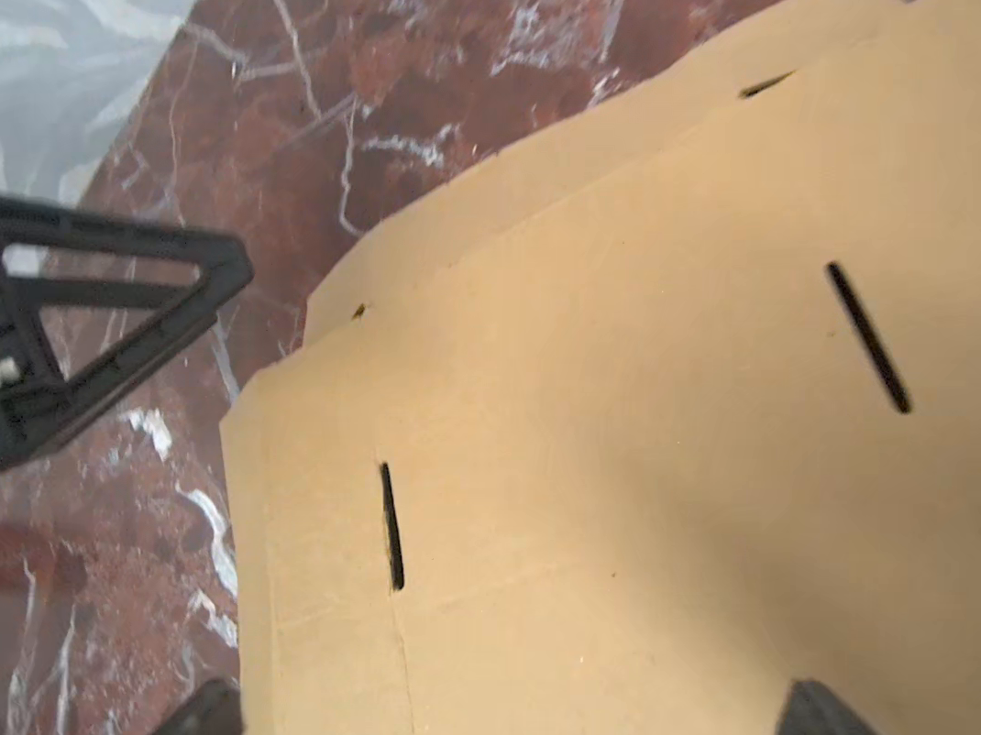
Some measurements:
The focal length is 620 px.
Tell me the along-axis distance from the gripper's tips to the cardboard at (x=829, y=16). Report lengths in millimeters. Looks like 165 mm.
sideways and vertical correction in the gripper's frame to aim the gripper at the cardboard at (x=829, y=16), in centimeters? Move 10.9 cm to the right and 8.9 cm up.
